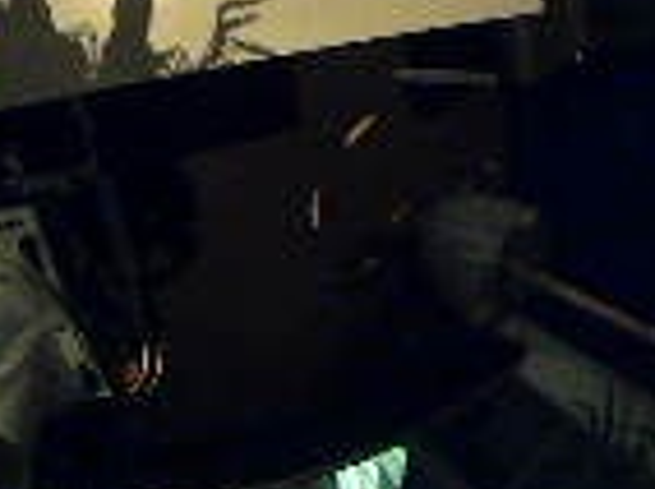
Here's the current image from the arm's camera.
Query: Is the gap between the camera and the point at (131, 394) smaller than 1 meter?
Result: yes
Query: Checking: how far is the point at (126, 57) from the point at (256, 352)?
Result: roughly 1.42 meters
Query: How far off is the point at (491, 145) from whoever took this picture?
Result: roughly 1.58 meters
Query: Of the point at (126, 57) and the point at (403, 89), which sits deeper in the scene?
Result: the point at (403, 89)
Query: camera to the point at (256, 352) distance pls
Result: roughly 1.44 meters
